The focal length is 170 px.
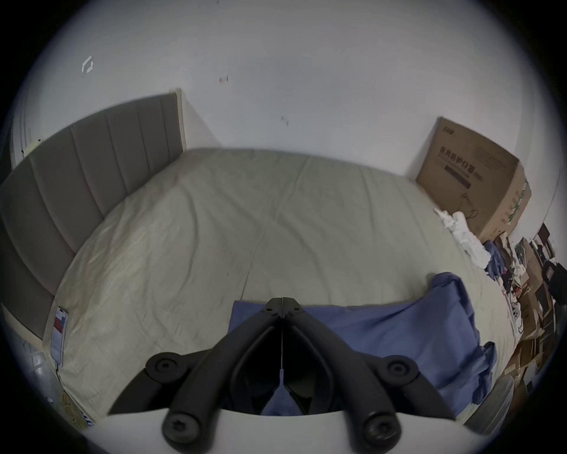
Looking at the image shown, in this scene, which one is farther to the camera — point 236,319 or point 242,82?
point 242,82

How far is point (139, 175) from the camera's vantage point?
0.504 m

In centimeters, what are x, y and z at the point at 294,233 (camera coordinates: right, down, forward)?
(2.5, 1.4, 38.6)

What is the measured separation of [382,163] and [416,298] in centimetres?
86.5

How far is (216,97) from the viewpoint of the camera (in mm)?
665

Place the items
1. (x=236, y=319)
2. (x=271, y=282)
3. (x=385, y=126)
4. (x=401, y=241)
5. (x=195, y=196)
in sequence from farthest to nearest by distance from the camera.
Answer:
(x=385, y=126), (x=195, y=196), (x=401, y=241), (x=271, y=282), (x=236, y=319)

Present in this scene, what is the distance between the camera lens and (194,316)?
224mm

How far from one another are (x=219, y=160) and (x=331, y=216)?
55.0 cm

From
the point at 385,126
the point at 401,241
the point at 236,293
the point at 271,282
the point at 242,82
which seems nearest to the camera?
the point at 236,293

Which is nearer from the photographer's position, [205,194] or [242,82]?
[205,194]

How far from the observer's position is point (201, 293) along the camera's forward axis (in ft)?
0.837

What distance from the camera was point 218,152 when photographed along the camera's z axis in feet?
2.528

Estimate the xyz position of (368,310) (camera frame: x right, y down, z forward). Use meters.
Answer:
(0.151, 0.148, 0.253)

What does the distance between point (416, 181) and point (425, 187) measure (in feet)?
0.328

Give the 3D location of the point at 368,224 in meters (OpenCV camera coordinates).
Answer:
(0.244, -0.010, 0.446)

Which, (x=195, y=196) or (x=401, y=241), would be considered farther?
(x=195, y=196)

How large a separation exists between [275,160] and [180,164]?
0.451 metres

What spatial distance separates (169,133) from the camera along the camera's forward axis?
633 mm

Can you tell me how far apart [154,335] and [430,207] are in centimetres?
106.4

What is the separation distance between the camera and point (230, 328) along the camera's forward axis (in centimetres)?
22.0

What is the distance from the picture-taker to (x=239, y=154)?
753 millimetres

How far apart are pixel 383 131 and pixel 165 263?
1107mm

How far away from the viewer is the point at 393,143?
2.526 feet
